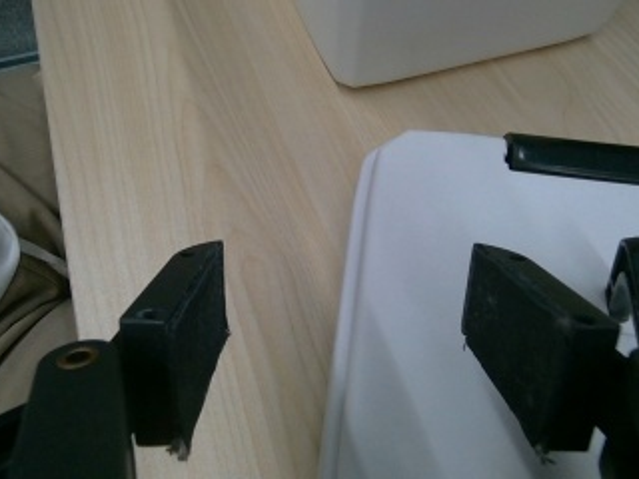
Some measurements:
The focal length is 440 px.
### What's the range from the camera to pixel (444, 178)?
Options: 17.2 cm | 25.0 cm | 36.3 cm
17.2 cm

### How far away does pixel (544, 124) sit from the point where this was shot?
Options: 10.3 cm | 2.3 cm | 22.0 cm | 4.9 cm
22.0 cm

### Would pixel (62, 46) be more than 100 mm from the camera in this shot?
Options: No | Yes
Yes

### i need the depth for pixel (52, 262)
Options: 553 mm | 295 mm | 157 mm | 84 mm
295 mm

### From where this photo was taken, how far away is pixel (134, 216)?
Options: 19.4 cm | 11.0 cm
19.4 cm

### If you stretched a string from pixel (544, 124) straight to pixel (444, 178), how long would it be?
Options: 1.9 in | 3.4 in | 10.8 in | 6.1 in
3.4 in

